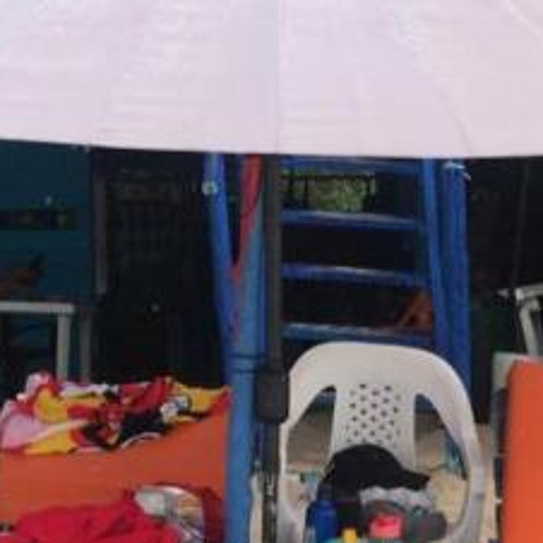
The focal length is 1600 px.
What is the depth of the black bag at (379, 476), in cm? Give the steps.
Endpoints: (318, 486), (427, 486)
Real span ≈ 26.8 cm
Span in pixels = 427 − 318 = 109 px
Distance = focal length × real span / span in pixels = 1600 × 26.8 / 109 = 393.4 cm
